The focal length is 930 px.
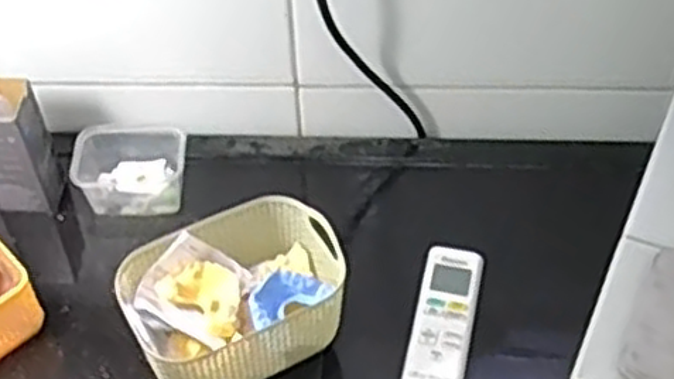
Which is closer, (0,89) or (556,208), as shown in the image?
(0,89)

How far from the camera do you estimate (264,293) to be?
0.737 m

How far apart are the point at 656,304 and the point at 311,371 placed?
1.017ft

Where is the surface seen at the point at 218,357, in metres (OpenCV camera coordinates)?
(-0.089, 0.125, 0.691)

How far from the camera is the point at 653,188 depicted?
602mm

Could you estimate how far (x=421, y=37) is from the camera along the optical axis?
34.72 inches

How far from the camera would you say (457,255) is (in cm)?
83.2

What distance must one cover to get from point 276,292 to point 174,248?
0.300ft

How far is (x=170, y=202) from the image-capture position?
0.903 m

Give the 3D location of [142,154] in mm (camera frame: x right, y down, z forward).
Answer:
(-199, -35, 934)

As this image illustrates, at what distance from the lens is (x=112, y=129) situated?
913mm

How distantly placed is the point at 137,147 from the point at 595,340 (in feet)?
1.790

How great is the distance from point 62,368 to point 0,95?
25.6cm

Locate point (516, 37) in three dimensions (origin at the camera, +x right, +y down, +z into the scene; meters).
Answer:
(0.167, -0.142, 0.891)

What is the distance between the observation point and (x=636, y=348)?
0.518 m

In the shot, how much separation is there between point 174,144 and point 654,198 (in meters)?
0.484

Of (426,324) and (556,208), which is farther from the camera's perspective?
(556,208)

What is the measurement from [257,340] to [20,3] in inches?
20.74

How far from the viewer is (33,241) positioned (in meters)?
0.942

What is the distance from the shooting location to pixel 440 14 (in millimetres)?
869
